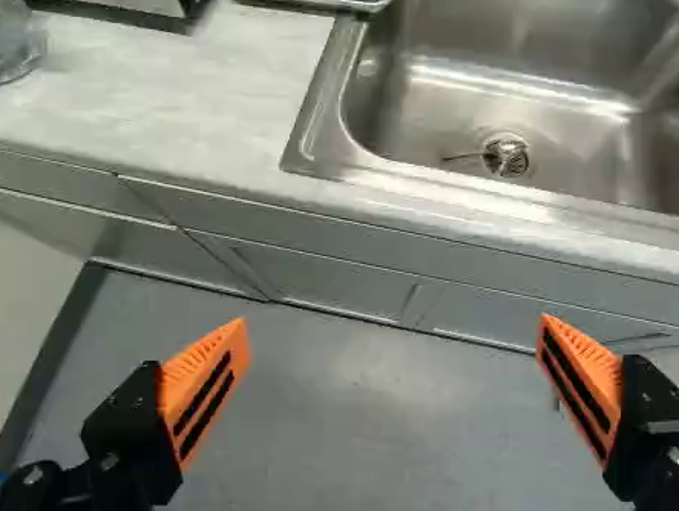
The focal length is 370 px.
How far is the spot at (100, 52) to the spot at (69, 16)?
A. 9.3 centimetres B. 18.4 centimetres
A
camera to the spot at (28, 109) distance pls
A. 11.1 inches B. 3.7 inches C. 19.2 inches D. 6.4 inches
C
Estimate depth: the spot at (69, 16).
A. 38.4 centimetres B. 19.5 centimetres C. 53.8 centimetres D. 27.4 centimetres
C
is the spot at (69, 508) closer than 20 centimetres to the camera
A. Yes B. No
A
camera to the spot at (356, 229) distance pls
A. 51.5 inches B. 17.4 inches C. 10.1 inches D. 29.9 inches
B
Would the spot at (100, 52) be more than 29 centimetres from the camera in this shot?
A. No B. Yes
B
